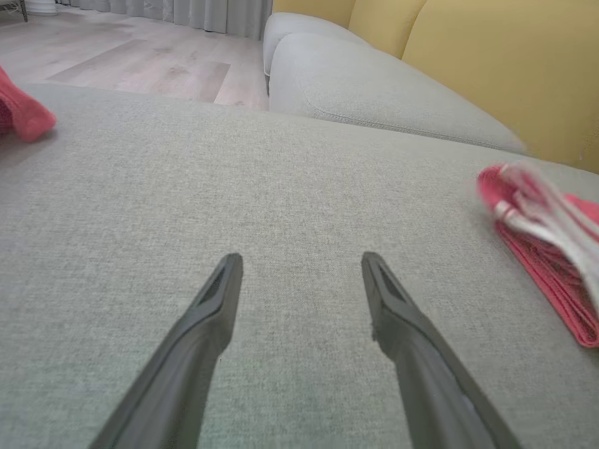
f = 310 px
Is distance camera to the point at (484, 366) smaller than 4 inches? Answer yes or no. No.
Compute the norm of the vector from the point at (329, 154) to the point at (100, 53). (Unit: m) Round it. About 2.13 metres.
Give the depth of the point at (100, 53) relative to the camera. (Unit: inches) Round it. About 70 inches.
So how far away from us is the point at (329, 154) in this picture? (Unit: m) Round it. About 0.30 metres.
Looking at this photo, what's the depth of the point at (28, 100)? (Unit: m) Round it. About 0.21 metres.
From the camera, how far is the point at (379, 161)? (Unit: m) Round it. About 0.31 metres.
